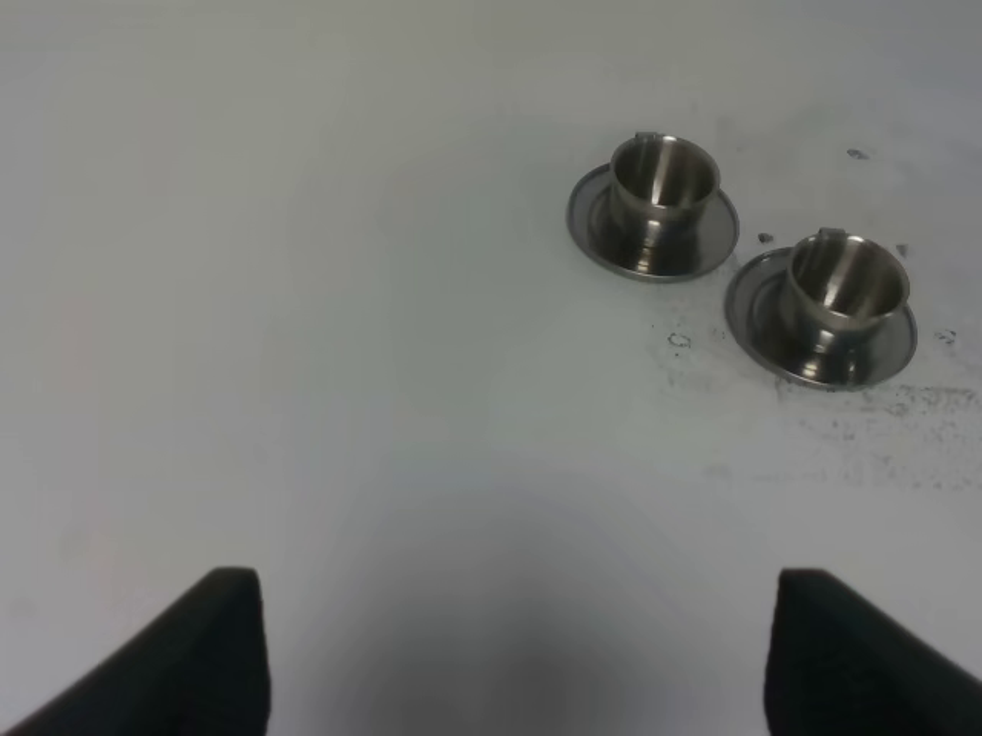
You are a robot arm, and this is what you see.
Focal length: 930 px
**What advance is still needed to bring the fingertips level with the cup near <847, 284>? Report lengths in cm.**
34.4 cm.

**Is the cup near <847, 284> left or right of the gripper, and by how much? Report lengths in cm.**
Right 17.2 cm.

